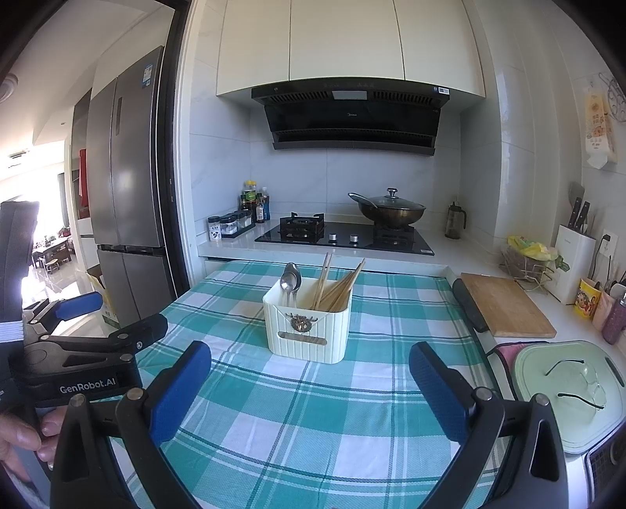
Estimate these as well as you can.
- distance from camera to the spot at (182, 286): 103 centimeters
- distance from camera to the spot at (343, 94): 88 centimeters
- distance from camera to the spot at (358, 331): 55 centimeters
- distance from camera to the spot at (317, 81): 80 centimeters
